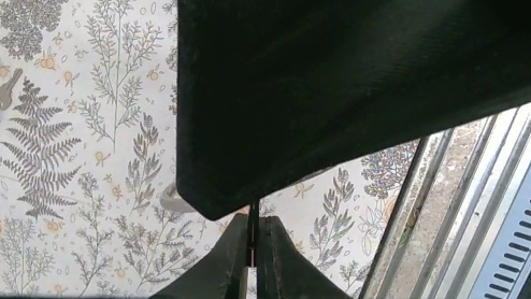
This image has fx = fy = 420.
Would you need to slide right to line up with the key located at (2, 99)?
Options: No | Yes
No
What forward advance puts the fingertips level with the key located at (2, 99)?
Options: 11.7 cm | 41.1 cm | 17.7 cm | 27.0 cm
27.0 cm
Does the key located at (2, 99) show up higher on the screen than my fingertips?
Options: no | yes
yes
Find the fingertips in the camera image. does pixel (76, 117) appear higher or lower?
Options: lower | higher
higher
